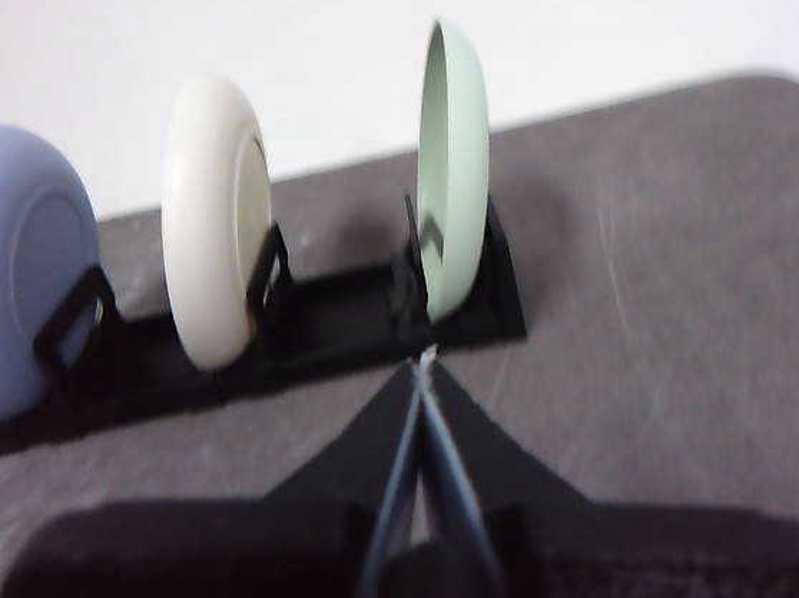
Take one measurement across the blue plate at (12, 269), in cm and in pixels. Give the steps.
Actual size ≈ 18.1 cm
Edges: (27, 132), (27, 409)
Size in the image = 409 − 132 = 277 px
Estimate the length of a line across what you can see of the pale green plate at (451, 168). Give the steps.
Actual size ≈ 16.5 cm
Edges: (452, 25), (452, 311)
Size in the image = 311 − 25 = 286 px
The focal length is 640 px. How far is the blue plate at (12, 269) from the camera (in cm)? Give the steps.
Depth = focal length × actual size / size in the image = 640 × 18.1 / 277 = 41.8 cm
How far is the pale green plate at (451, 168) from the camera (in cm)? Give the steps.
Depth = focal length × actual size / size in the image = 640 × 16.5 / 286 = 36.9 cm
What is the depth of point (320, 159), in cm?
80.2
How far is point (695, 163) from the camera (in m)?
0.604
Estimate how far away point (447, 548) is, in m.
0.095
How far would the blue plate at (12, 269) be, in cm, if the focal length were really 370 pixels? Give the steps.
Depth = focal length × actual size / size in the image = 370 × 18.1 / 277 = 24.2 cm
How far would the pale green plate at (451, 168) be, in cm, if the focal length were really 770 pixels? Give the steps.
Depth = focal length × actual size / size in the image = 770 × 16.5 / 286 = 44.4 cm
